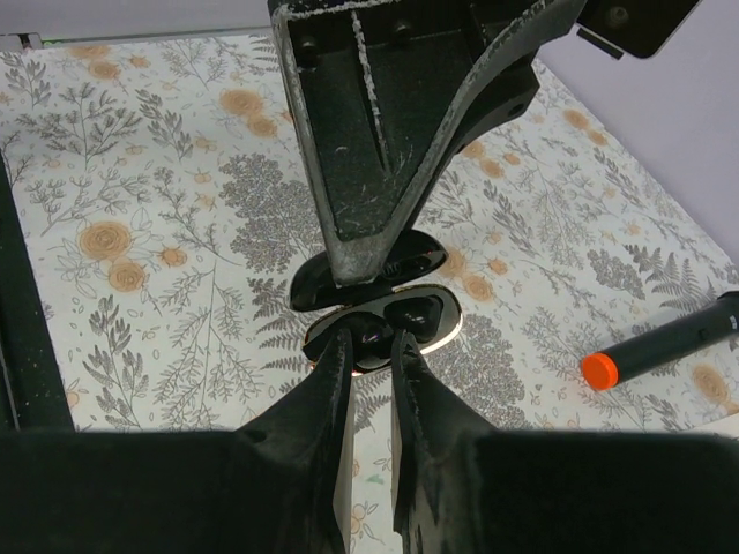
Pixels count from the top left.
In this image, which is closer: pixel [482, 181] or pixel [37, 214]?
pixel [37, 214]
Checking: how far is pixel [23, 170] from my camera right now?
43.1 cm
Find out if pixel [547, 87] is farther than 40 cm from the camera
yes
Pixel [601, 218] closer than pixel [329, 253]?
no
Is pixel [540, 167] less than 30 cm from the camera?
no
